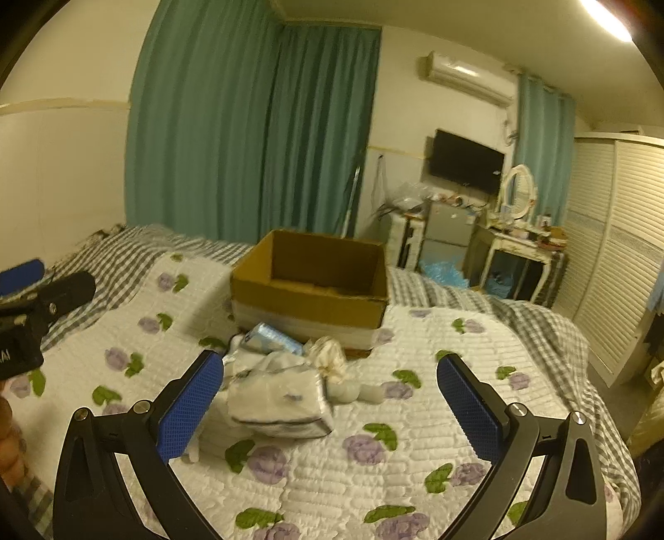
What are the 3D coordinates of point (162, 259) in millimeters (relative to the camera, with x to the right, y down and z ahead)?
(-348, -41, 442)

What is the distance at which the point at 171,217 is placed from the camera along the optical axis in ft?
3.460

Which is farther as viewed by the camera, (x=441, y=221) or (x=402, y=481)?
(x=441, y=221)

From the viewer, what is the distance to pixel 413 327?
1.441ft

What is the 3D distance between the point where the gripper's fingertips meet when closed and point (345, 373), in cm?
22.0

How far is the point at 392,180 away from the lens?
201.6 centimetres

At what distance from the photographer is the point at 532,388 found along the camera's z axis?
0.283 meters

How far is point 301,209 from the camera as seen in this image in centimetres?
221.7

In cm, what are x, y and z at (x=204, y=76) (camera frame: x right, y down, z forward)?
(-67.3, -106.8, 90.5)

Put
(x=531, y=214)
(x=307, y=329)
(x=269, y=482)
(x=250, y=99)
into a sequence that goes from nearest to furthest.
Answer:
1. (x=269, y=482)
2. (x=307, y=329)
3. (x=250, y=99)
4. (x=531, y=214)

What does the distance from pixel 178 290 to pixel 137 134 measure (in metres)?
0.797

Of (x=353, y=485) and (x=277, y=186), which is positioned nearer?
(x=353, y=485)

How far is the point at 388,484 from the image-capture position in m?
0.196

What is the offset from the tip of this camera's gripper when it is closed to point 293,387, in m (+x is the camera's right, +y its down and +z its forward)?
(-0.032, 0.049, 0.058)

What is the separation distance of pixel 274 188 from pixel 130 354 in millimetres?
2067

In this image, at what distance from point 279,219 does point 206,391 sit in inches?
90.27

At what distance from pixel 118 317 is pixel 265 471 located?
0.349 m

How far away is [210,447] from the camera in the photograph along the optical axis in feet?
0.700

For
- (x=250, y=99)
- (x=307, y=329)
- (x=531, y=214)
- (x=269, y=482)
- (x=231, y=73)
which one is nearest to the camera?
(x=269, y=482)

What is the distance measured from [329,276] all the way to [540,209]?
2525mm

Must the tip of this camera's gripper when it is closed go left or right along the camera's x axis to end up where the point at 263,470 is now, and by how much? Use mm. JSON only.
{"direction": "left", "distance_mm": 73}

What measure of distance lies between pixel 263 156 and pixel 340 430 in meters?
2.187

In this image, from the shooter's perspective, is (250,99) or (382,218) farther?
(382,218)

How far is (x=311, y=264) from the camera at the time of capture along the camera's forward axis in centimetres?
49.1

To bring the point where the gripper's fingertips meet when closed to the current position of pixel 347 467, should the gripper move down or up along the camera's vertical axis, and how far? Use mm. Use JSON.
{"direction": "down", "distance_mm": 160}

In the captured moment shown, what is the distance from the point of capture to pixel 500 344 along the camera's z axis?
38.5cm

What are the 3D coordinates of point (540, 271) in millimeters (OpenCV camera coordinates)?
(1928, -76, 1794)
